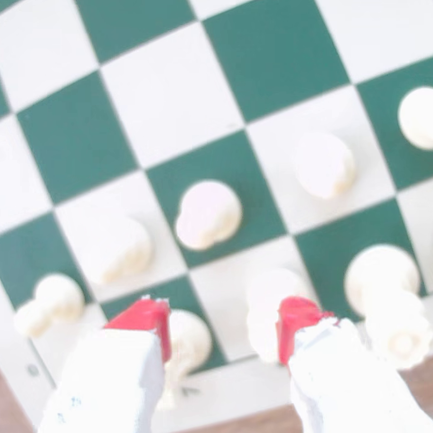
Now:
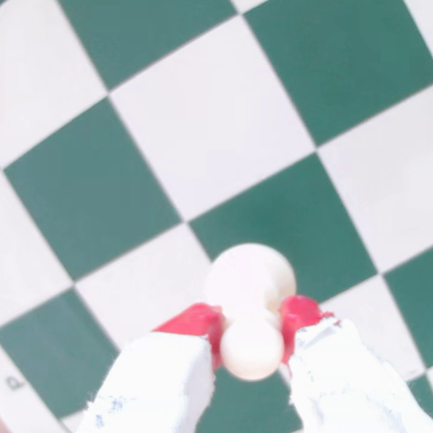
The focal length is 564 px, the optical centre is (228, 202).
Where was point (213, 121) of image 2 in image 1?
out of view
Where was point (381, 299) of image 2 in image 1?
[200, 43]
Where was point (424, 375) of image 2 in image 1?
[242, 131]
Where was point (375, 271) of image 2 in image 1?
[196, 19]
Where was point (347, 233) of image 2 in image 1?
out of view
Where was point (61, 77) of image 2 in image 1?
out of view
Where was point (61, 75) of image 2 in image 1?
out of view
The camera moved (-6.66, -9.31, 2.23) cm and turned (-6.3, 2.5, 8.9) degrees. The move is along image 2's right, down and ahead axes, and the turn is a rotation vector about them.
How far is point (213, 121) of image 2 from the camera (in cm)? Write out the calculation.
Same point in image 1: out of view, so can't triangulate
Depth ≈ 13.3 cm
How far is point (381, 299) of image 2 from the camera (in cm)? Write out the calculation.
Same point in image 1: (200, 43)
Lens distortion: too large to triangulate
Depth ≈ 14.4 cm
